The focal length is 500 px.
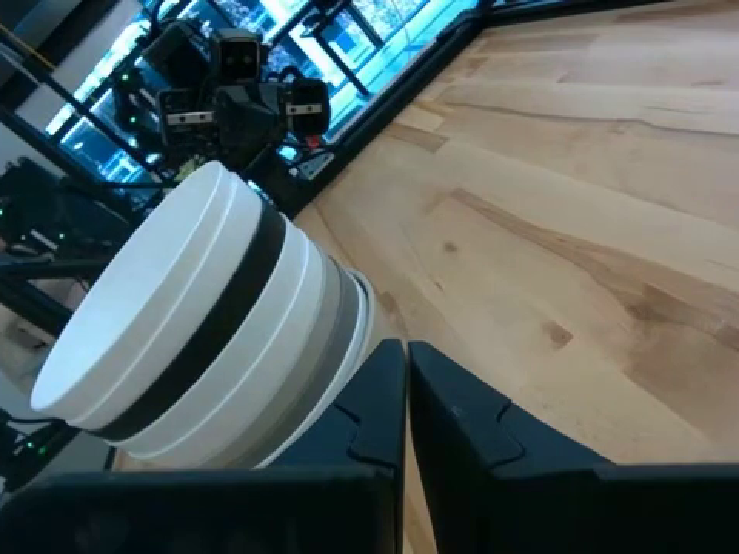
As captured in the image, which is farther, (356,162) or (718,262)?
(356,162)

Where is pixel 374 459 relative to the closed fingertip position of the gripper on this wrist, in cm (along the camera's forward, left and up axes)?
(-5.0, 0.9, -0.3)

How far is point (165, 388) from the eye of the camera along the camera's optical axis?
221 mm

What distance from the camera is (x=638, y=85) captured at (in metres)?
0.374

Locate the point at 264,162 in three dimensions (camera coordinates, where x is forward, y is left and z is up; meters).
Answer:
(0.701, 0.147, 0.160)

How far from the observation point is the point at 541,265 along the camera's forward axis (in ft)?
1.039

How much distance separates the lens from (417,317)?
0.368 metres

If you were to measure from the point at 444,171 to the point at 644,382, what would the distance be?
0.320 metres

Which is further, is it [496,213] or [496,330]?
[496,213]

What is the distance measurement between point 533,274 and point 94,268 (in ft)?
2.027

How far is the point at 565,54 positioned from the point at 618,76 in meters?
0.104

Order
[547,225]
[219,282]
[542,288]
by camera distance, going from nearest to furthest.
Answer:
[219,282]
[542,288]
[547,225]

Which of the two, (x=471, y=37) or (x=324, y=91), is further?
(x=471, y=37)

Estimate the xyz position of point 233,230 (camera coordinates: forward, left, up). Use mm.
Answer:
(232, 63, 22)

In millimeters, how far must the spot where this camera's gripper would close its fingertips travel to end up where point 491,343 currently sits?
204

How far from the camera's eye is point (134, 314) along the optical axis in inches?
8.32

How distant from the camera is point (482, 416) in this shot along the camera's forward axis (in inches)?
2.81

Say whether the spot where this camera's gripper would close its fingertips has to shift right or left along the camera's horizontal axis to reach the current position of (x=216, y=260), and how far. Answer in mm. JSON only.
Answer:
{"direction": "left", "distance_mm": 78}

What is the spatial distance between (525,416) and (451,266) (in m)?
0.313

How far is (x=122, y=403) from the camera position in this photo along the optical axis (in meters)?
0.218

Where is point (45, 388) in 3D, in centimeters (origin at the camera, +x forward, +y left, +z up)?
(23.7, 15.4, -5.3)

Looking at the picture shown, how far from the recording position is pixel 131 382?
21.4cm

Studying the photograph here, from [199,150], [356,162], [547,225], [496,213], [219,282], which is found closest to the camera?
[219,282]

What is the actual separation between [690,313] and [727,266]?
0.095 ft

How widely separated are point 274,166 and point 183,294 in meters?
0.524

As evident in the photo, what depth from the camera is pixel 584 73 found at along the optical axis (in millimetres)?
438

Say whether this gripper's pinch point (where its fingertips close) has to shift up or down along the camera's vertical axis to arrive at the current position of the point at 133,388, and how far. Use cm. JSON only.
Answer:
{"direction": "down", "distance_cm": 3.0}
